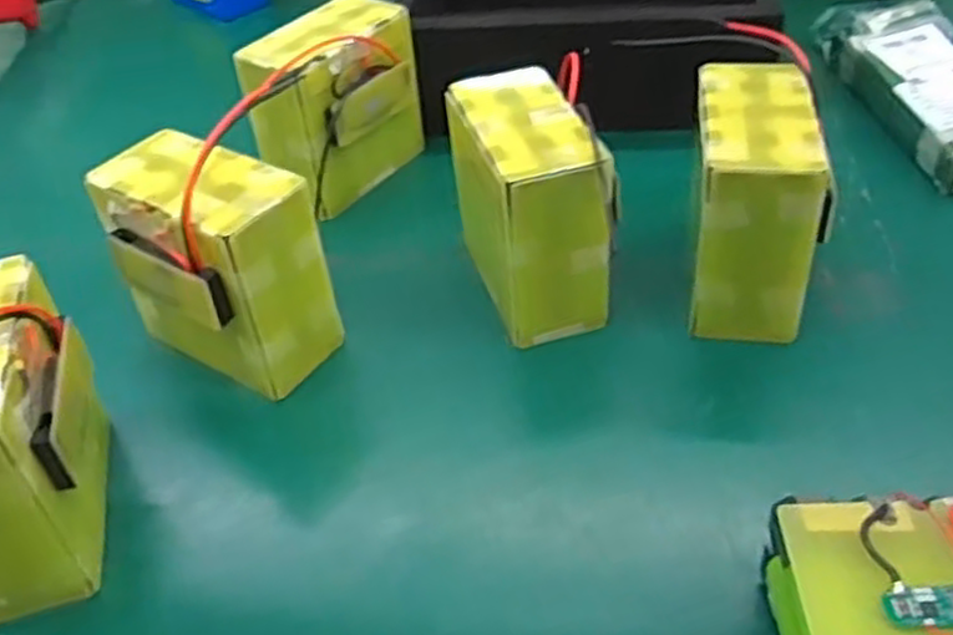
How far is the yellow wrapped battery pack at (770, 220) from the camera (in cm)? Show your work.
Opposite edges: (769, 64), (760, 343)
True size ~ 19.9 cm
Size in pixels = sqrt((769 - 760)**2 + (343 - 64)**2) = 279 px
Focal length ~ 880 px
Depth = focal length * true size / size in pixels = 880 * 19.9 / 279 = 62.8 cm
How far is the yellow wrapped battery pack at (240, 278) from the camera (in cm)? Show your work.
Opposite edges: (161, 130), (286, 398)
True size ~ 20.5 cm
Size in pixels = sqrt((286 - 161)**2 + (398 - 130)**2) = 296 px
Depth = focal length * true size / size in pixels = 880 * 20.5 / 296 = 60.9 cm
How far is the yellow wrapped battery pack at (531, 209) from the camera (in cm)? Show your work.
Opposite edges: (516, 69), (561, 340)
True size ~ 20.0 cm
Size in pixels = sqrt((561 - 516)**2 + (340 - 69)**2) = 275 px
Depth = focal length * true size / size in pixels = 880 * 20.0 / 275 = 64.0 cm
